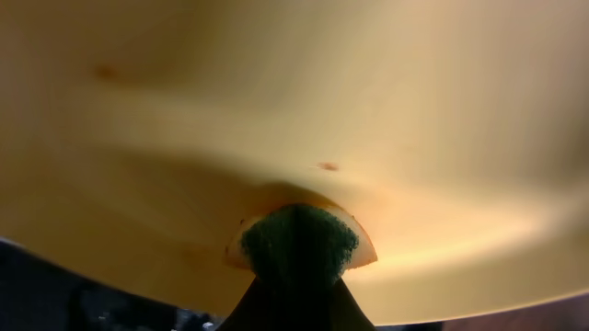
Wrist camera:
**Question:** How far does the camera sit from pixel (530, 313)?
**Answer:** 29.7 cm

**Question:** Going by depth from the camera, is pixel (252, 238) the nearer one relative to pixel (46, 289)? Reply YES or NO.
**Answer:** YES

**Question:** What is the distance between the camera and pixel (195, 317)?
**Answer:** 21.1 cm

